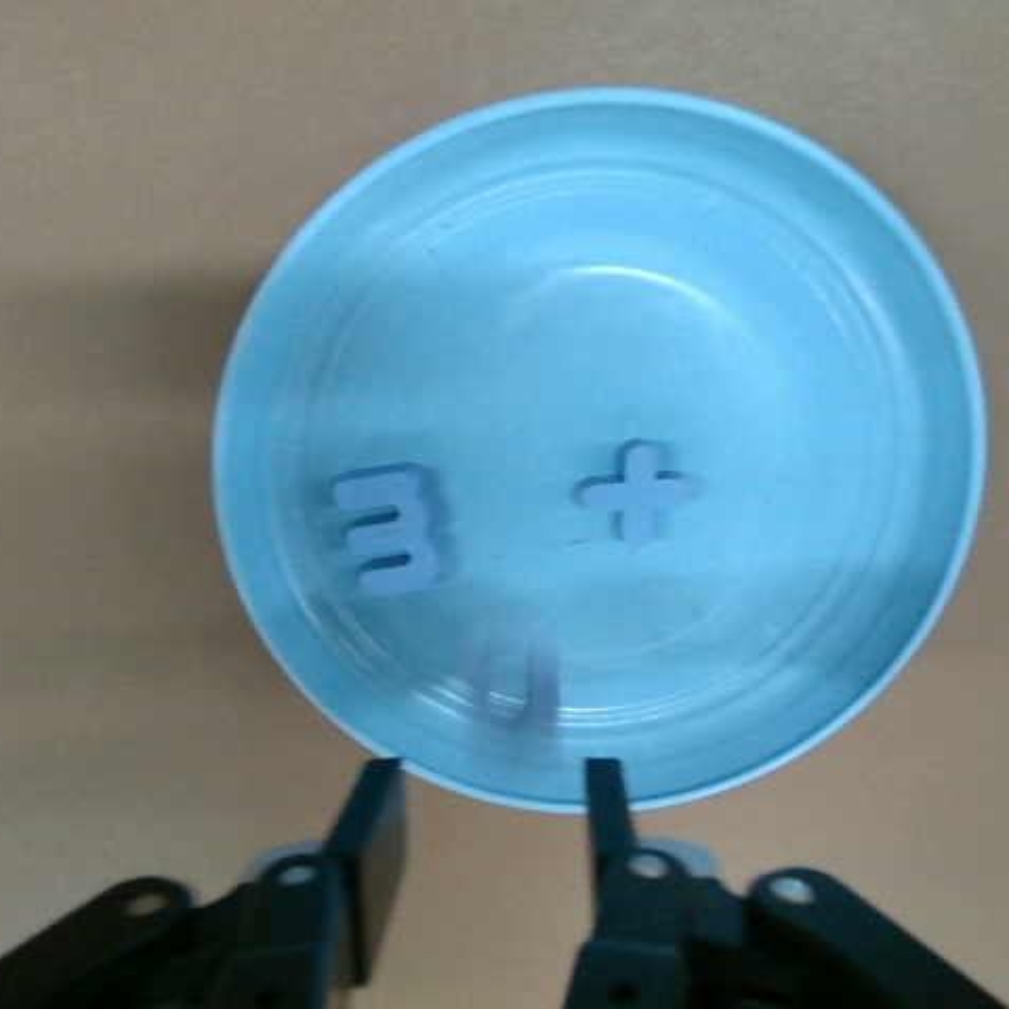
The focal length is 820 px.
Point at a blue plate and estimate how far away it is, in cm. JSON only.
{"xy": [598, 440], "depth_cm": 22.2}
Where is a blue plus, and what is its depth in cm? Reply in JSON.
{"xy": [640, 492], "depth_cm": 22.5}
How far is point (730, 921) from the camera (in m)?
0.111
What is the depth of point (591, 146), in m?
0.187
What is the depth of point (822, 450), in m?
0.223
